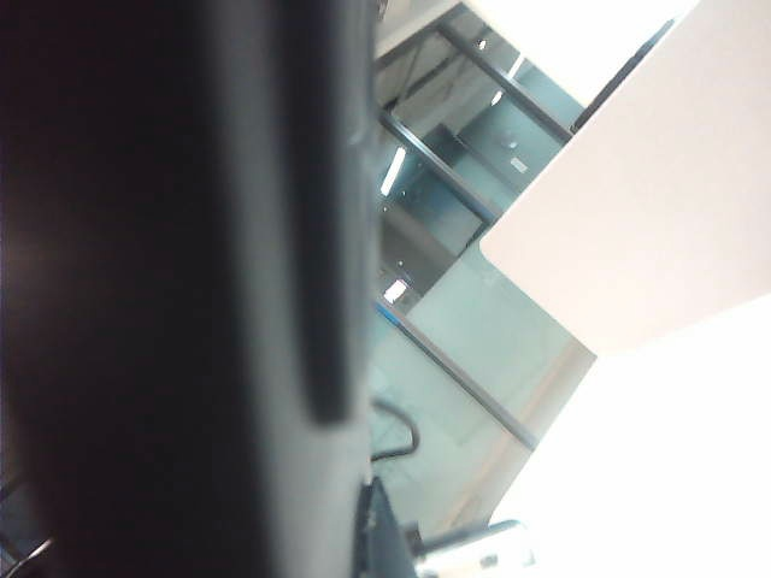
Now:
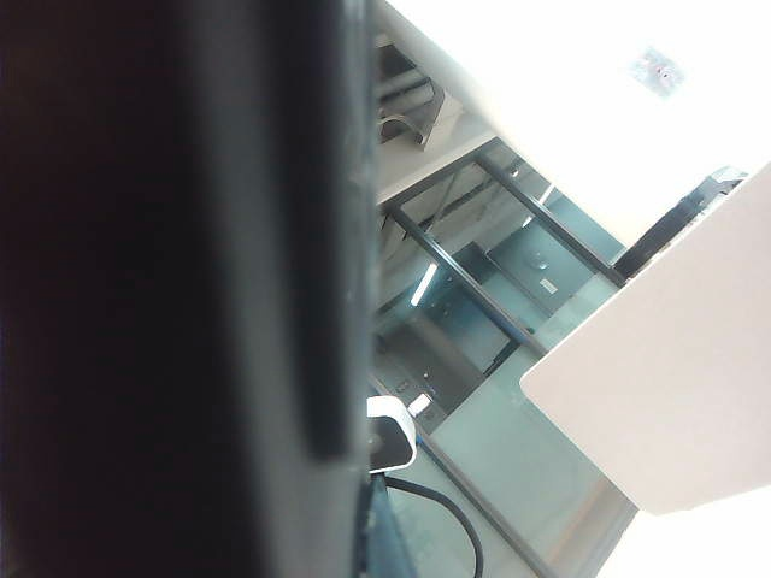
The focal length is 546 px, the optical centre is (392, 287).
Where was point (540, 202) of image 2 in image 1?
[509, 76]
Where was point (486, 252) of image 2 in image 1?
[455, 134]
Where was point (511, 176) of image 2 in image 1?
[478, 48]
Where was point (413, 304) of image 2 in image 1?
[384, 193]
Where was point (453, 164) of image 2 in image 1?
[415, 36]
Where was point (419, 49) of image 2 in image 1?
out of view
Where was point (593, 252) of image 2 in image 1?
[565, 127]
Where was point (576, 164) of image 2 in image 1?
[544, 28]
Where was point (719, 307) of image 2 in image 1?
[669, 144]
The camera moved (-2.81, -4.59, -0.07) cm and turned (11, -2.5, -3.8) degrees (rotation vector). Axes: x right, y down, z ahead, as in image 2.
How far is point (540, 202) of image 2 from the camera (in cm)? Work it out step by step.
Match in image 1: (509, 76)
Lens distortion: small
Without the rotation = (509, 76) rotated by (-11, 2.5, 3.8) degrees = (537, 196)
Parallax in y = 196 - 202 = -6 px, too small to triangulate
Depth by eye: about 434.7 cm
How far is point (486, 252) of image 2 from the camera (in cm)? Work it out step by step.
Match in image 1: (455, 134)
Lens distortion: small
Without the rotation = (455, 134) rotated by (-11, 2.5, 3.8) degrees = (483, 247)
Parallax in y = 247 - 252 = -5 px, too small to triangulate
Depth by eye: about 450.1 cm
